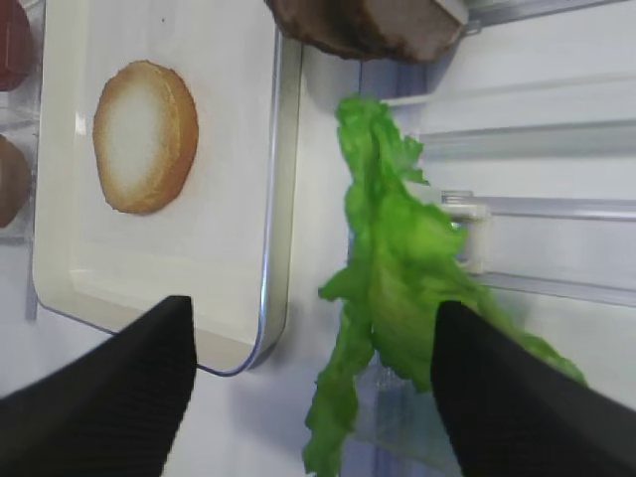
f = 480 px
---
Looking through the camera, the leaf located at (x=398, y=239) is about 11.6 centimeters away.
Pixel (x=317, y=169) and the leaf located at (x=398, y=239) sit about 13.2 centimeters from each other.
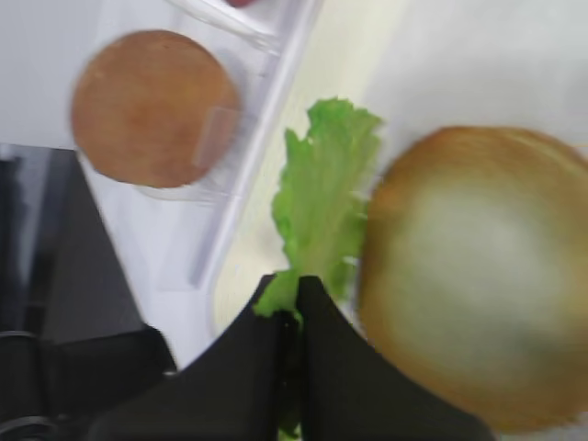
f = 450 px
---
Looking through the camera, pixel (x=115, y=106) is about 24.9 centimeters away.
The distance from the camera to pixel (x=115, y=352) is 39.9 centimeters.
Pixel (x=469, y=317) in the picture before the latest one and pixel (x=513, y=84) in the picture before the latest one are 11.5 centimeters apart.
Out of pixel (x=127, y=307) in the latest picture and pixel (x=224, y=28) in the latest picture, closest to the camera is pixel (x=224, y=28) in the latest picture.
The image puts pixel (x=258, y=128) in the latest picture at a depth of 27.9 centimeters.
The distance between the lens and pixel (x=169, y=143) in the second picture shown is 27.2 centimeters.
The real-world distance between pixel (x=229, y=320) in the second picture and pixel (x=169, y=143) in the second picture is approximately 11.2 centimeters.
